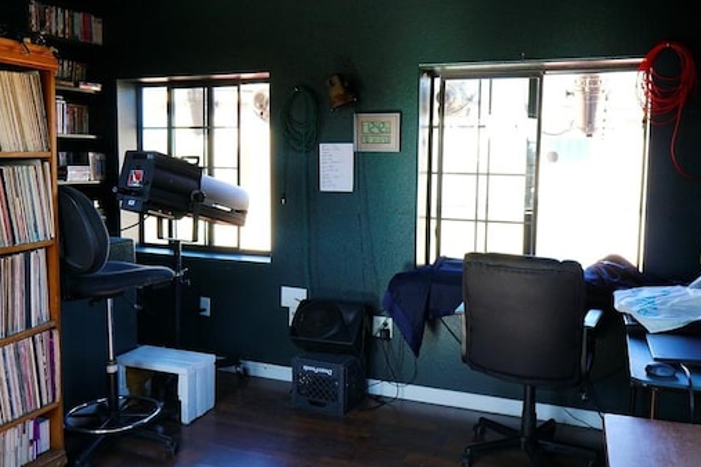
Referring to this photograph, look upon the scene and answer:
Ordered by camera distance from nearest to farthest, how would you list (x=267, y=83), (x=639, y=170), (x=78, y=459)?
1. (x=78, y=459)
2. (x=639, y=170)
3. (x=267, y=83)

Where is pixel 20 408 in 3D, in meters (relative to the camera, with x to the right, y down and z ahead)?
(-1.33, 0.71, 2.60)

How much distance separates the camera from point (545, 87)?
3.48 metres

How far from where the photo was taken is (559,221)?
357 centimetres

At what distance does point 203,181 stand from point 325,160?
2.61 ft

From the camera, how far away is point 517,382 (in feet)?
8.89

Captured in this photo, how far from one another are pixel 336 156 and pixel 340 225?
16.4 inches

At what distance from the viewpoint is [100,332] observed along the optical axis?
3364mm

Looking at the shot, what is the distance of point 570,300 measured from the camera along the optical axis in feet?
8.35

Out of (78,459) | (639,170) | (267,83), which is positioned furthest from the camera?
(267,83)

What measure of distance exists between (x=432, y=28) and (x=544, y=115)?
2.59ft

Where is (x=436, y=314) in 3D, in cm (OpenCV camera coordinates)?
(45, 42, 333)

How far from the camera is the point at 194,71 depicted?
412 centimetres

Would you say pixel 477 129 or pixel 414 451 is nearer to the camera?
pixel 414 451

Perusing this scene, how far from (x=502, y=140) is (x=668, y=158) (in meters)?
0.87

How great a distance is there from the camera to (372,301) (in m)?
3.82

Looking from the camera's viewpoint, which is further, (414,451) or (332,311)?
(332,311)

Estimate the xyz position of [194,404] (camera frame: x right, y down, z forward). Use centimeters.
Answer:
(-83, 91, 341)

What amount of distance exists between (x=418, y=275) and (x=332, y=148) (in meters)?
0.94

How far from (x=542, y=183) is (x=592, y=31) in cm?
84

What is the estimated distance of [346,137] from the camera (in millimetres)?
3778

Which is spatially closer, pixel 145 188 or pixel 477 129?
pixel 145 188

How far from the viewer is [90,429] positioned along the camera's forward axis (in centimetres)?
297
